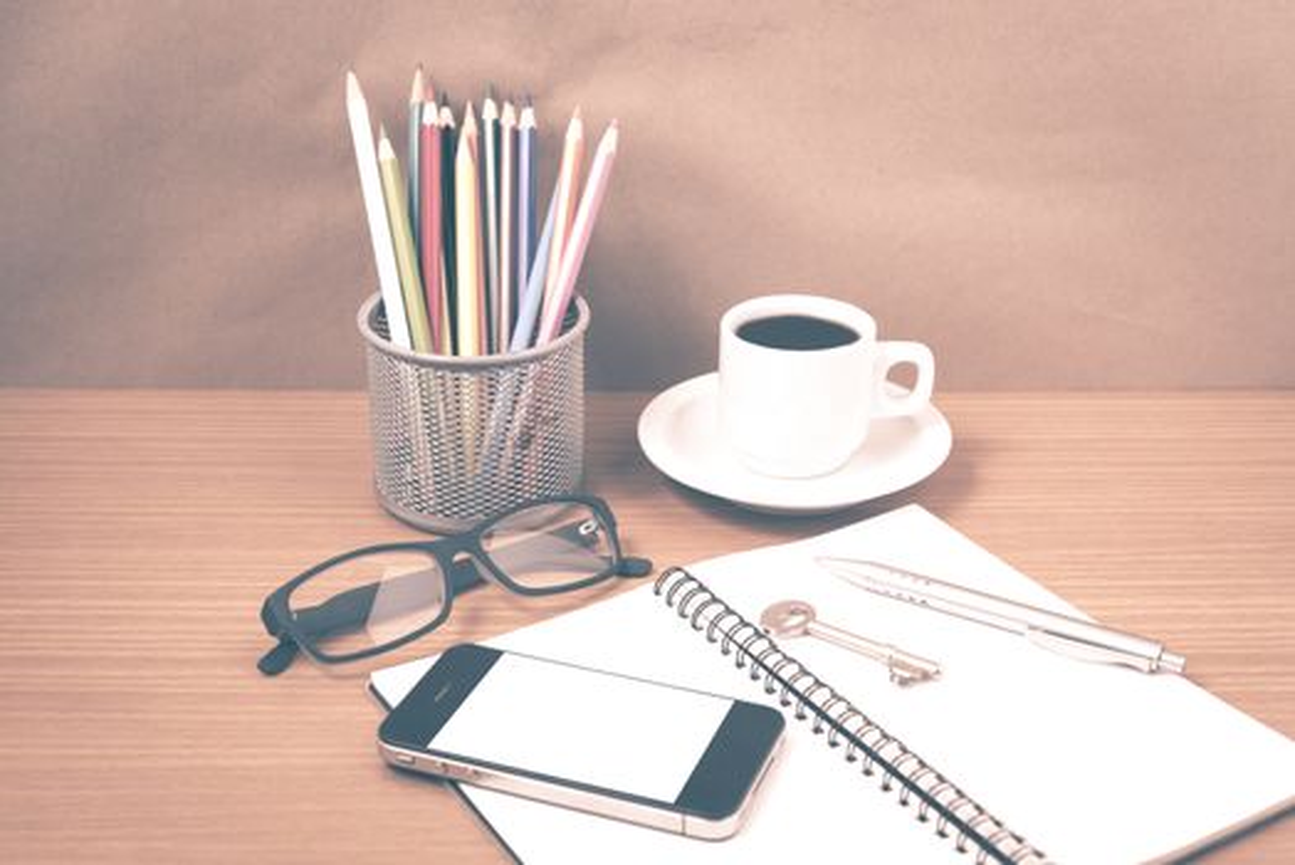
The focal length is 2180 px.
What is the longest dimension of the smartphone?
Approximately 12.3 cm.

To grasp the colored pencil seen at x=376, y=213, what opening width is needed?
0.8 cm, roughly.

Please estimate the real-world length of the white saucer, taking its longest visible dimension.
12.3 cm.

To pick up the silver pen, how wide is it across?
I'd say 0.9 cm.

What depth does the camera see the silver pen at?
That's 77.8 cm.

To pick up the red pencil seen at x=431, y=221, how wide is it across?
About 0.8 cm, judging by the image.

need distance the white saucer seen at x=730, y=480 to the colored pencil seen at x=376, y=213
approx 17.4 cm

